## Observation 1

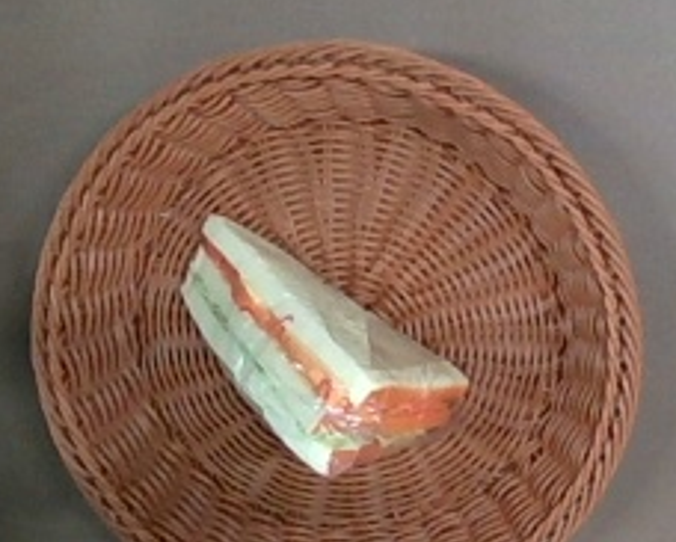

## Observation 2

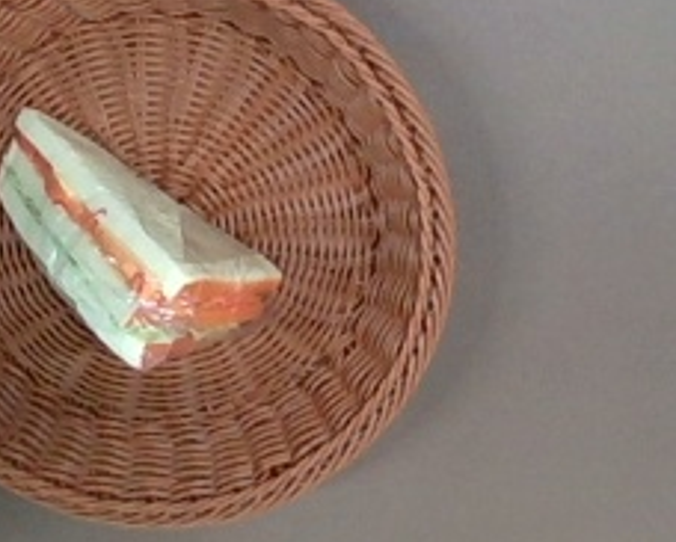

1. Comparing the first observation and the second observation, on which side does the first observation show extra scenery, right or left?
Left.
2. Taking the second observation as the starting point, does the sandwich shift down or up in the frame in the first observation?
Down.
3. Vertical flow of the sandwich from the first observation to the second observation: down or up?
Up.
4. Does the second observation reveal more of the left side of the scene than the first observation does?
No.
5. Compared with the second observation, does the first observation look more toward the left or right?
Left.
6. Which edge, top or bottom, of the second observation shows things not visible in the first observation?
Bottom.
